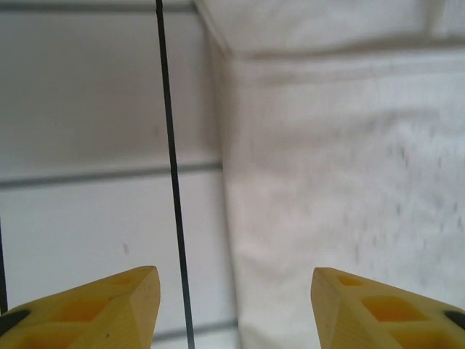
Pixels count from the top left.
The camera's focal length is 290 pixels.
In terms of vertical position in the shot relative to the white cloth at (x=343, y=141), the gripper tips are further down.
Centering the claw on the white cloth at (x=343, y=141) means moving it 74 mm right and 7 mm up.
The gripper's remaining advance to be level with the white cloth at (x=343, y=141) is 116 mm.
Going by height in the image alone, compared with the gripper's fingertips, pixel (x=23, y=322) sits lower.
